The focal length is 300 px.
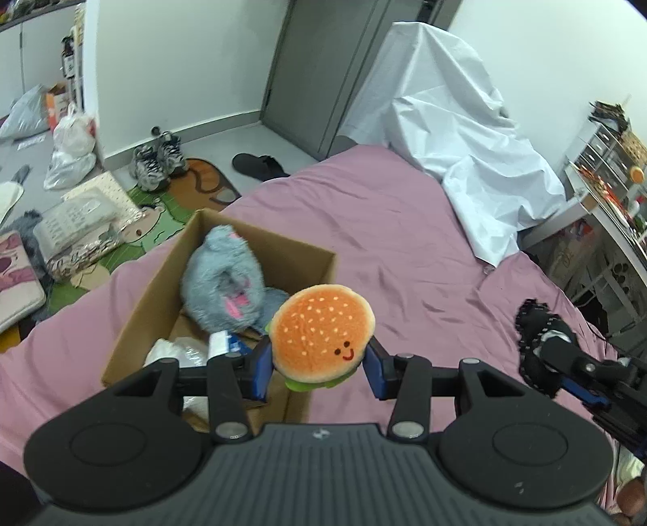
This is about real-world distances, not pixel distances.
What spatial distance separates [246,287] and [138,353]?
4.73 inches

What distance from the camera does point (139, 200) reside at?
95.7 centimetres

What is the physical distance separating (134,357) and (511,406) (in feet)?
0.859

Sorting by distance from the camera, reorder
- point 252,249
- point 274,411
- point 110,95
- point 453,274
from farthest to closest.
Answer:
point 110,95 → point 453,274 → point 252,249 → point 274,411

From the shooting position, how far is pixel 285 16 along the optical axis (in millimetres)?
1097

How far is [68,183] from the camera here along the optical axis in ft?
2.826

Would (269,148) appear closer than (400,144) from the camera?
No

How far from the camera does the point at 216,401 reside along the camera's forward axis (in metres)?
0.070

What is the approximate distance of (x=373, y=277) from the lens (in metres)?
0.410

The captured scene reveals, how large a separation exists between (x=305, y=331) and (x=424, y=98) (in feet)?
2.495

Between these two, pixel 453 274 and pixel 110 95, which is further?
pixel 110 95

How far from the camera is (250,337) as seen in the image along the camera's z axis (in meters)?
0.315

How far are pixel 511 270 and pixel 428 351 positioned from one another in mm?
321

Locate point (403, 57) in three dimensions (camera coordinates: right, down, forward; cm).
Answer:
(21.5, -54.3, 60.8)

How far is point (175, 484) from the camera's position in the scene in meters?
0.040

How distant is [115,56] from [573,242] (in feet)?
5.693

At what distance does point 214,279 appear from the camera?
26.6 centimetres

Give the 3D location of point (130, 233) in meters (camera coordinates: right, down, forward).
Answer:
(-0.636, -0.122, 0.865)

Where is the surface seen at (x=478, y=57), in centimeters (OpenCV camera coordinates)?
(48.7, -65.1, 65.2)

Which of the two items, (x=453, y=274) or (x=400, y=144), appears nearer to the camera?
(x=453, y=274)

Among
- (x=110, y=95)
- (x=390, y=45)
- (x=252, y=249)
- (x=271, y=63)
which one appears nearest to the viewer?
(x=252, y=249)

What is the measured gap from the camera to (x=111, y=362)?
0.582 ft

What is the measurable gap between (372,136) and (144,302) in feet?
2.522
